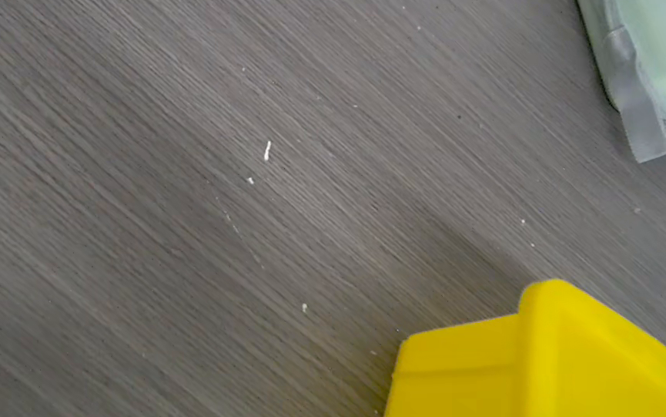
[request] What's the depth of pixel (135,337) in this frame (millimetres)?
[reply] Approx. 171 mm.
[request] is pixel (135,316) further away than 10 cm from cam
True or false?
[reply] True.
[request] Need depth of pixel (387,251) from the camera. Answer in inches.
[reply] Approx. 10.0 in.
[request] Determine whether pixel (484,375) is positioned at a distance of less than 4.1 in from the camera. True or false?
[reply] False.
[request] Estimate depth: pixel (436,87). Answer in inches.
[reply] Approx. 12.5 in.
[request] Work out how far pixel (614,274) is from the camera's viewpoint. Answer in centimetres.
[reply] Approx. 35.4 cm.
